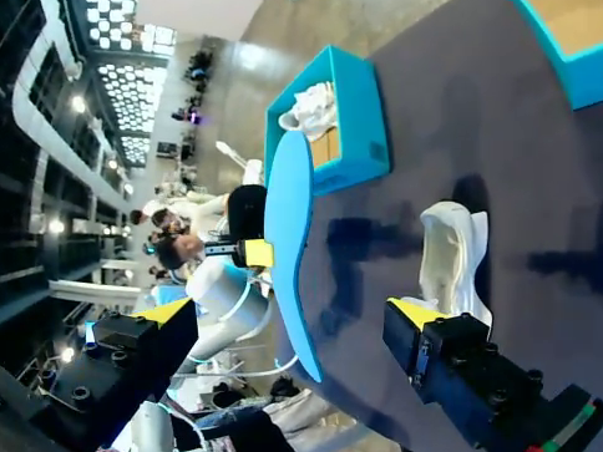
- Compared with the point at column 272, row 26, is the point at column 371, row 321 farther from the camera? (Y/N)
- N
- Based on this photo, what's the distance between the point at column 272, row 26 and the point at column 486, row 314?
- approximately 460.4 cm
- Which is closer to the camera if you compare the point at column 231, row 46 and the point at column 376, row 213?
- the point at column 376, row 213
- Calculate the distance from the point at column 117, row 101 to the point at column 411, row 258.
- approximately 866.0 cm
